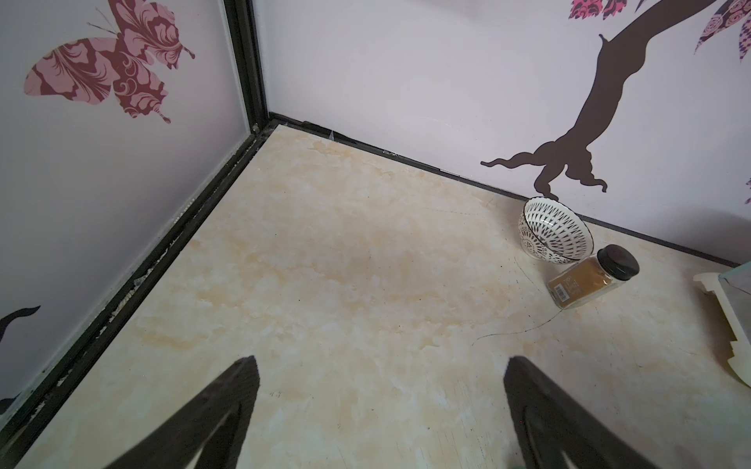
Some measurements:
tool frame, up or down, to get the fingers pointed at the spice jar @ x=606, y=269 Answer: down
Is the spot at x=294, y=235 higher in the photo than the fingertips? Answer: yes
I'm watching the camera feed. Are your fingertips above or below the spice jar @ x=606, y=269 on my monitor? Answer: below
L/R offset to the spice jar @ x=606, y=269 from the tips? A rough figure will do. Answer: 0.29 m right
